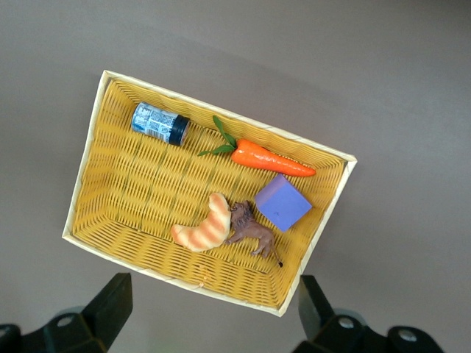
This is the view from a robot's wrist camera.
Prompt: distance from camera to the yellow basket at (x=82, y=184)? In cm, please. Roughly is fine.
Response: 44 cm from the camera.

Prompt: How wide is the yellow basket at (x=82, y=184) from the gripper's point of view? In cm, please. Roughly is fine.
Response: About 38 cm.

